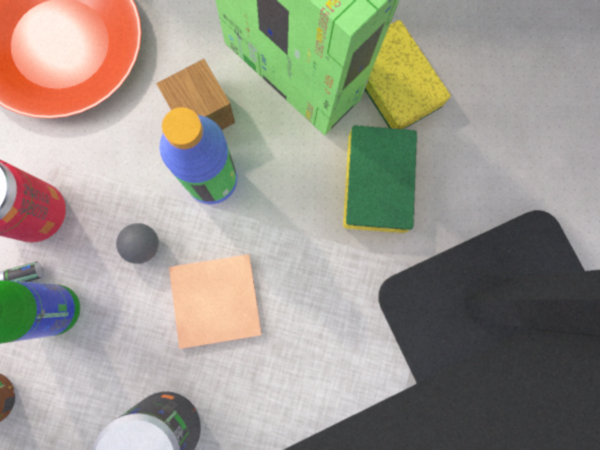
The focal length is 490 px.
Question: What's the difference between how far the bottle near column 10, row 311 is and how far the monitor near column 545, row 376 is from the camera in centimetres?
Answer: 9.9

Question: For the log: distance between the cube near column 198, row 94 and the bottle near column 10, row 311 in centimetres?
Answer: 26.5

Question: I need to know: is the point at column 498, row 68 over 30 centimeters from the camera? Yes or no?
Answer: Yes.

Question: Let me know the depth of the cube near column 198, row 94. (Unit: centimetres)
Answer: 49.9

Question: Which is farther out, the point at column 279, row 161 or the point at column 187, row 114?
Answer: point at column 279, row 161

Question: Is the point at column 74, row 346 more distant from the camera than 20 centimeters? Yes or no?
Answer: Yes.

Question: distance camera the point at column 425, row 111
(Unit: centimetres)
Answer: 53.4

Question: Can you tell how far the point at column 39, row 231 is from the camera in centimetres?
Answer: 49.1

